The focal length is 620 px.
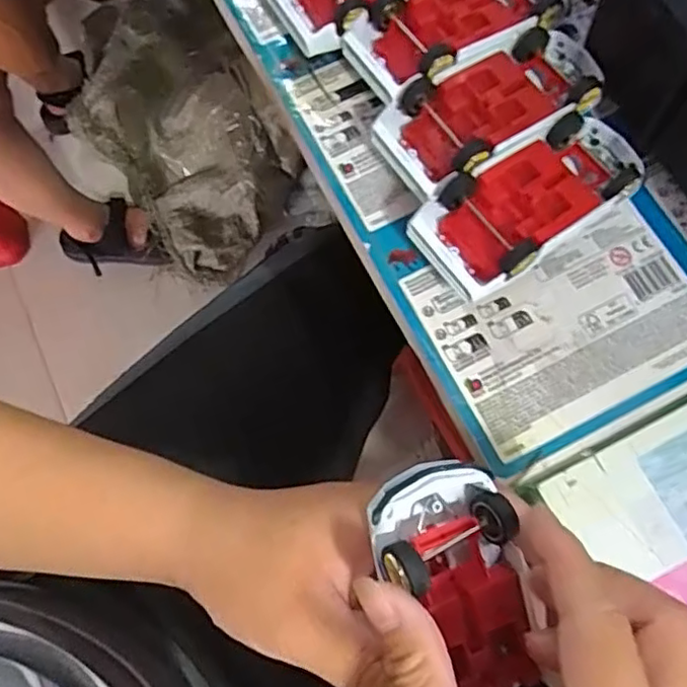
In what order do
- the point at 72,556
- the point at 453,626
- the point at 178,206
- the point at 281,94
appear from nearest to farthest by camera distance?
the point at 453,626, the point at 72,556, the point at 281,94, the point at 178,206

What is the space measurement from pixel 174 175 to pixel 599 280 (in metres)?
0.896

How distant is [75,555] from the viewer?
28.1 centimetres

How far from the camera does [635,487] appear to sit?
0.298 meters

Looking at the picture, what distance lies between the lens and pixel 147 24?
1.098 m

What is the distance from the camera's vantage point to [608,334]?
0.319 metres

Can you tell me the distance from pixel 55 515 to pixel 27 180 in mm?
761

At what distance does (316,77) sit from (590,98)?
0.156 meters

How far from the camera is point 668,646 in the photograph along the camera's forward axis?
0.609ft

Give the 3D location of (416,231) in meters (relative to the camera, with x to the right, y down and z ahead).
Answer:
(0.036, -0.055, 0.305)

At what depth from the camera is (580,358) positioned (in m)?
0.317

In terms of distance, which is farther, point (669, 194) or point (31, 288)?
point (31, 288)

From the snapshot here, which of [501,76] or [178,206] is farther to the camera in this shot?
[178,206]

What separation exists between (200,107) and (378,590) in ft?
3.144

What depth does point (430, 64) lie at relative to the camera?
324mm

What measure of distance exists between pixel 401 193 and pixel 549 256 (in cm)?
8.8

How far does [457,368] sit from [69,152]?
1144 millimetres

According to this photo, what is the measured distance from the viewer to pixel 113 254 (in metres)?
1.109

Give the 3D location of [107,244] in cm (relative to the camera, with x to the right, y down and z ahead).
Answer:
(-42.0, -17.6, 110.7)

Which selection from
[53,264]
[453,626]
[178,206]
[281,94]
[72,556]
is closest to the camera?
[453,626]

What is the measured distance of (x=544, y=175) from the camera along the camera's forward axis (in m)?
0.313

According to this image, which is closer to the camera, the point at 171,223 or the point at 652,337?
the point at 652,337

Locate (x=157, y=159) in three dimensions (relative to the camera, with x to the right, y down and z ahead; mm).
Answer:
(-317, -314, 1058)
